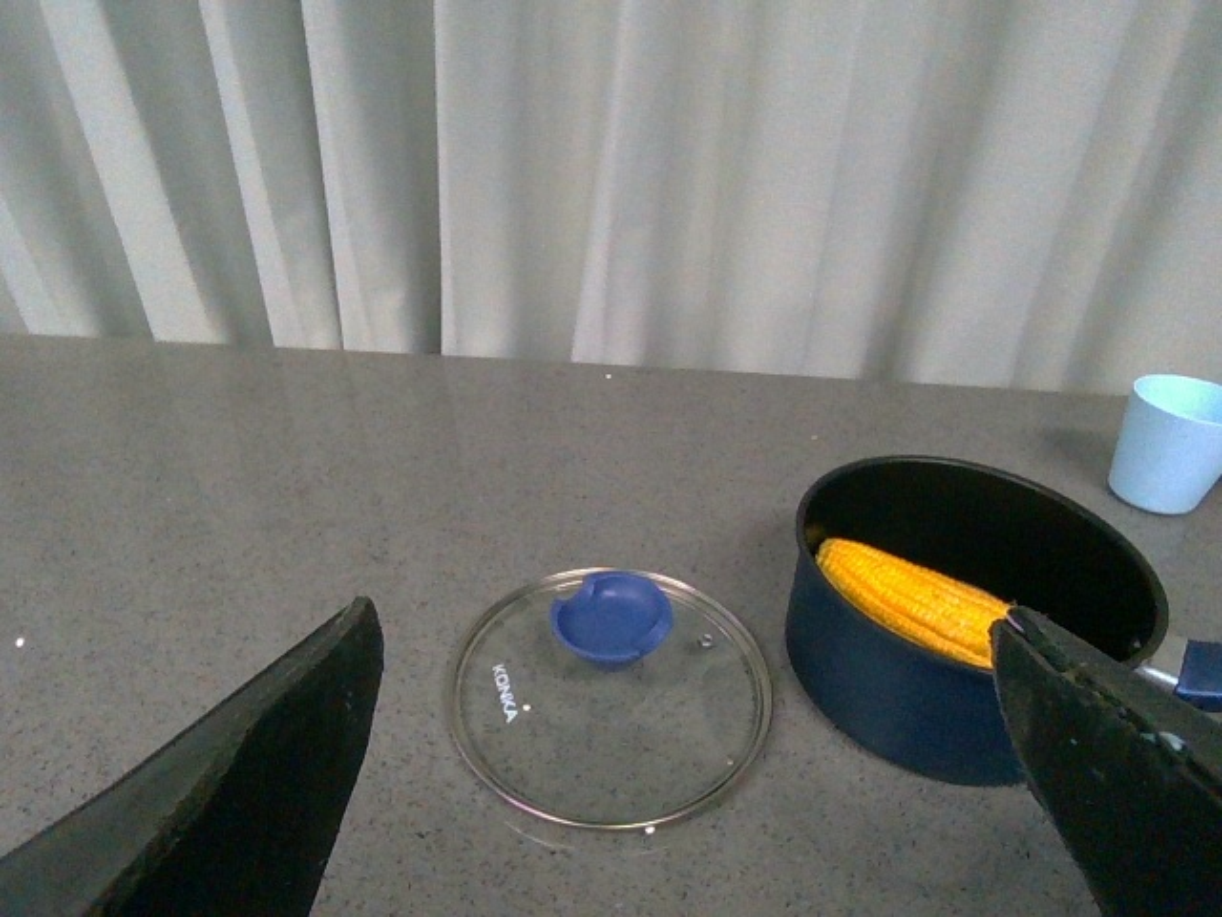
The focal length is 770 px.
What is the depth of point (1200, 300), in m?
0.672
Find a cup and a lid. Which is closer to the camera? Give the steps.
Cup: at (1169, 447), depth ≈ 53.1 cm
Lid: at (596, 734), depth ≈ 37.6 cm
Compare the depths: 37.6 < 53.1
Closer: lid
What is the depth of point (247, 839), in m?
0.071
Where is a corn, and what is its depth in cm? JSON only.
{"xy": [940, 612], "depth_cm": 34.4}
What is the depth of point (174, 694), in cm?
39.5
